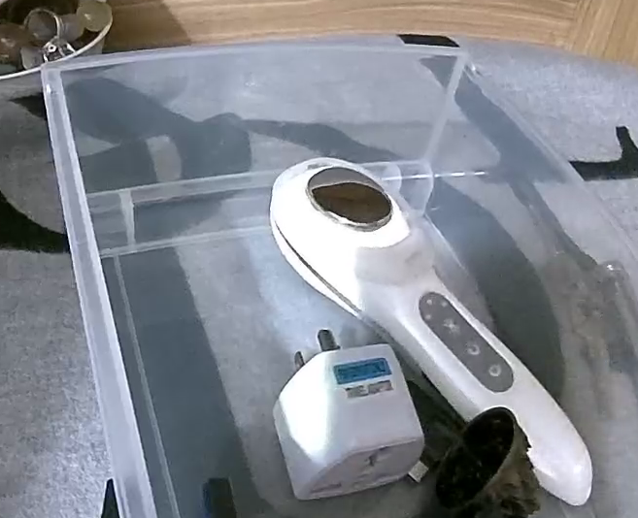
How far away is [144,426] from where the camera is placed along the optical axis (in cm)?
17.2

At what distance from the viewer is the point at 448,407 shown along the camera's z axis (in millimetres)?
186

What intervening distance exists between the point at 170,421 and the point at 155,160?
0.306ft

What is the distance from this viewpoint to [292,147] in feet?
0.759

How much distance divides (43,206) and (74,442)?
10.6 centimetres

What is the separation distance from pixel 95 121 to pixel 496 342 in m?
0.154

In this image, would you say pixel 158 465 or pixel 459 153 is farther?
pixel 459 153

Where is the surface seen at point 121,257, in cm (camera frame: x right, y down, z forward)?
(-7.4, -0.1, 21.6)

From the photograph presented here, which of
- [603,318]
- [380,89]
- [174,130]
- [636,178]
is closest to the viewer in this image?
[174,130]

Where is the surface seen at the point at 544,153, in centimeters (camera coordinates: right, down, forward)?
(8.1, -3.8, 19.9)

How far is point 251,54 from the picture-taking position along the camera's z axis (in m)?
0.193

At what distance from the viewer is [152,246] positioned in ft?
0.730

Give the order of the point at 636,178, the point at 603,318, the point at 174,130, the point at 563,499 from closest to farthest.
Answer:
the point at 563,499 < the point at 174,130 < the point at 603,318 < the point at 636,178

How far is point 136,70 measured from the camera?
0.180 meters

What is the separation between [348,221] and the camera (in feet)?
0.646

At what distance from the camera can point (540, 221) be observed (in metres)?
0.209

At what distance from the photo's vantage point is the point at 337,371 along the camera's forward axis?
152 millimetres

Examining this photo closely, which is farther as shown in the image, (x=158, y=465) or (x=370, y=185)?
(x=370, y=185)

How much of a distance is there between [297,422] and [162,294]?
0.079 m

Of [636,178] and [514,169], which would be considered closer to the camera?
[514,169]

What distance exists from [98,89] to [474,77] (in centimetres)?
14.0

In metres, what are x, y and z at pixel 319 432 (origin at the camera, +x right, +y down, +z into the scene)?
(0.001, 0.043, 0.147)

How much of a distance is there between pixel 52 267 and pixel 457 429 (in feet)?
0.500
